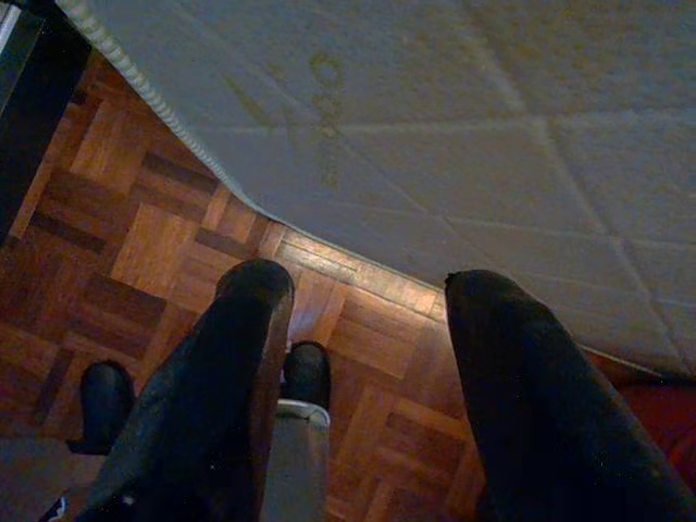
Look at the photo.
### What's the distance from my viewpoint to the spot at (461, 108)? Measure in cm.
15.0 cm

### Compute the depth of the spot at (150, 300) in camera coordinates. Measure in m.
0.655 m

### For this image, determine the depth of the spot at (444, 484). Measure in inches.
26.4 in

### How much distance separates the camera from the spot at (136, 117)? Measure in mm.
665 mm

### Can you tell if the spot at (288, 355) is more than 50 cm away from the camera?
yep

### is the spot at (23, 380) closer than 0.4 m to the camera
nope

